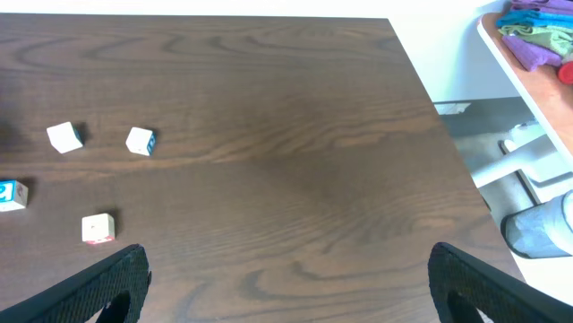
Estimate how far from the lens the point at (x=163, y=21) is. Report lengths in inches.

23.3 in

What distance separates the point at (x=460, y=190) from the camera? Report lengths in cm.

56.0 cm

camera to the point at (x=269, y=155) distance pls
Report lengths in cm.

50.8 cm

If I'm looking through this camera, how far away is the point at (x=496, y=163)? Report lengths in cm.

95.0 cm

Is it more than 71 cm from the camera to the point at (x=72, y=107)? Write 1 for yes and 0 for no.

0

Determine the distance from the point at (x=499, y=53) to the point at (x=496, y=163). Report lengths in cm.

36.3 cm

